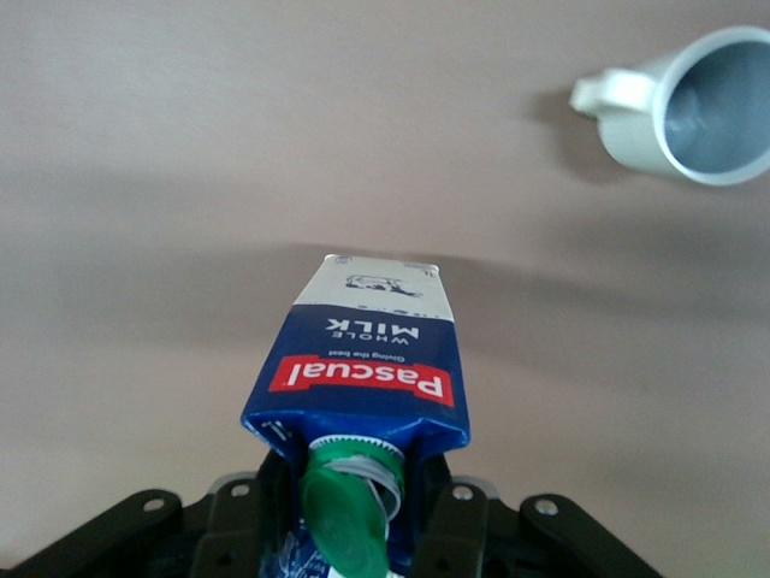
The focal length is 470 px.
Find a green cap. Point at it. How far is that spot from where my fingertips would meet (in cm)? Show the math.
Where the fingertips would meet: at (359, 470), depth ≈ 16.4 cm
Green cap: at (345, 520), depth ≈ 12.6 cm
Forward = object depth − fingertip depth = 12.6 − 16.4 = -3.8 cm
Right of the fingertips ≈ -0.1 cm
Down from the fingertips ≈ -0.1 cm
Total distance = √(forward² + right² + down²) = √((-3.8)² + (-0.1)² + (-0.1)²) = 3.8 cm
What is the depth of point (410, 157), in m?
0.37
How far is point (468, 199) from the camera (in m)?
0.38
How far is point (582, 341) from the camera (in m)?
0.41
